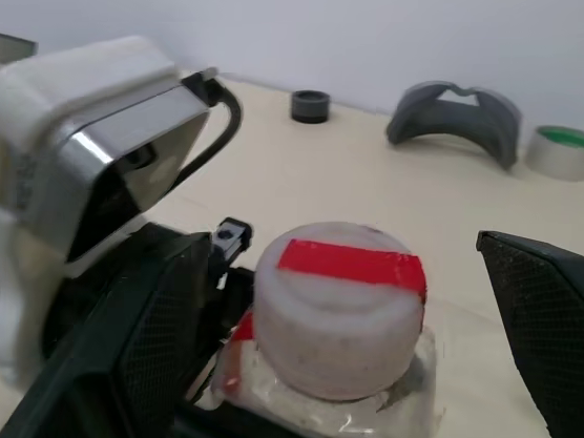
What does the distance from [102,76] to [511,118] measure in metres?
0.50

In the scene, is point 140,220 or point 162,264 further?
point 140,220

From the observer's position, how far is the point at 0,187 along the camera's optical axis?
0.311ft

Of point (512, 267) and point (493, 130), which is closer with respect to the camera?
point (512, 267)

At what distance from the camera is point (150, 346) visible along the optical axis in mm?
68

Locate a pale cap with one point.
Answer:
[339, 307]

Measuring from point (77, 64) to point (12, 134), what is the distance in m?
0.02

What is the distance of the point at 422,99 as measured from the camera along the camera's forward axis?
0.51 m

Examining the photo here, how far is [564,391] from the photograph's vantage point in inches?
2.76

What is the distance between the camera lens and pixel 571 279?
0.07m

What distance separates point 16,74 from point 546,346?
11.8 centimetres

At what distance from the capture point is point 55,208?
0.308 feet

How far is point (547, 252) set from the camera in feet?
0.25

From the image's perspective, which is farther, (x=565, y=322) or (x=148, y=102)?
(x=148, y=102)

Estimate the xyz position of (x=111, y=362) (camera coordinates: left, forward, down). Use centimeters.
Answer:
(2.6, 6.0, 2.0)

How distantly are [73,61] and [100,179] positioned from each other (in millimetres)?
29

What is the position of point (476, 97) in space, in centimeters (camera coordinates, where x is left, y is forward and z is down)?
(-22.4, 49.0, -14.8)

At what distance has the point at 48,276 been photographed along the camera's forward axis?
118 millimetres
